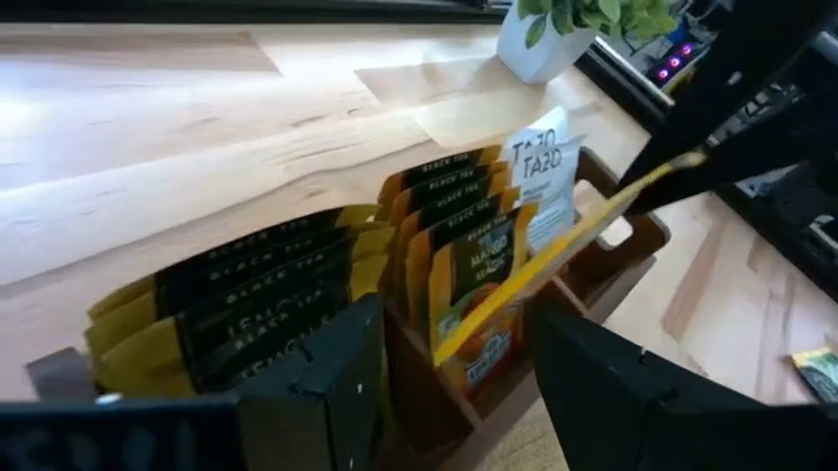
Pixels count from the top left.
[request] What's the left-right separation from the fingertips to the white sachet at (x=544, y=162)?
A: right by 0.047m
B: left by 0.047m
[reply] A: right by 0.047m
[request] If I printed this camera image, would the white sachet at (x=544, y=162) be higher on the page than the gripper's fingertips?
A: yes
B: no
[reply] A: yes
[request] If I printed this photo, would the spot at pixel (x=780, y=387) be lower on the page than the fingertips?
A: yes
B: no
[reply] A: yes
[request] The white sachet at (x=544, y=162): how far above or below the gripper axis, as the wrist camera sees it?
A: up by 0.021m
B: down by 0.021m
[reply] A: up by 0.021m
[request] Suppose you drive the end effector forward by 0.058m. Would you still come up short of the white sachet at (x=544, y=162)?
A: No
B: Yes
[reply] B: Yes
